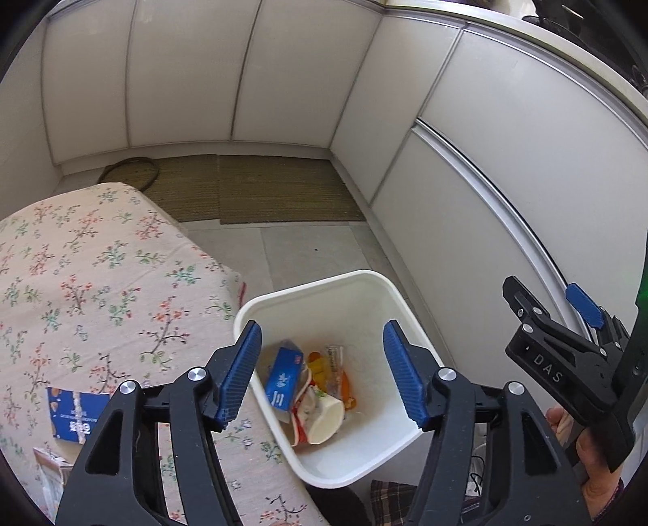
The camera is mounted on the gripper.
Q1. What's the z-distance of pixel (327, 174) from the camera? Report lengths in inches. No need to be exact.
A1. Maybe 39 inches.

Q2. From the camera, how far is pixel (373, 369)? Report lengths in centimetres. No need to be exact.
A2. It's 41 centimetres away.

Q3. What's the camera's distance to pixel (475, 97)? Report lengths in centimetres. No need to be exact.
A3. 36 centimetres, roughly.

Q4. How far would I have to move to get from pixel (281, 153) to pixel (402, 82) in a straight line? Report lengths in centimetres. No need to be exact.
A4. Around 57 centimetres.

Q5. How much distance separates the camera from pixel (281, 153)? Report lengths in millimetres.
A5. Around 943 millimetres.

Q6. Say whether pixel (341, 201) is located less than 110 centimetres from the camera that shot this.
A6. yes

